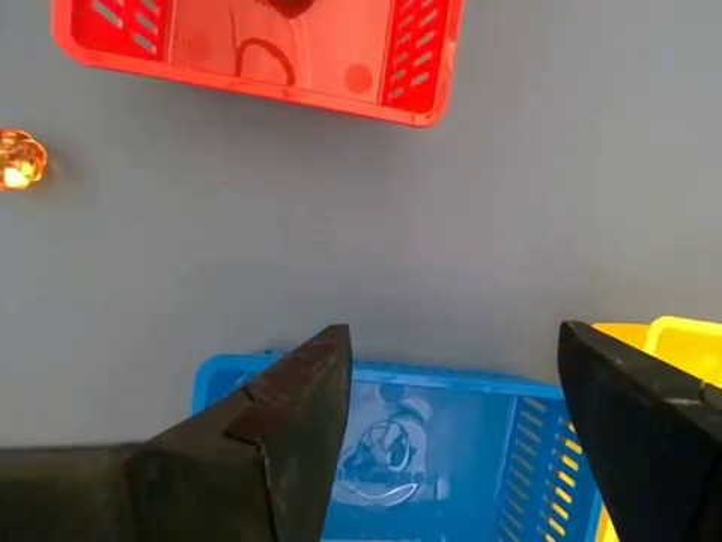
The Euclidean distance from the gripper fingertips to the orange pumpkin is 17 centimetres.
For the fingertips to be even with the blue basket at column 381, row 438, the arm must advance 8 centimetres.
Aiming the tool tip at the blue basket without moving forward requires 2 centimetres left and 10 centimetres down.
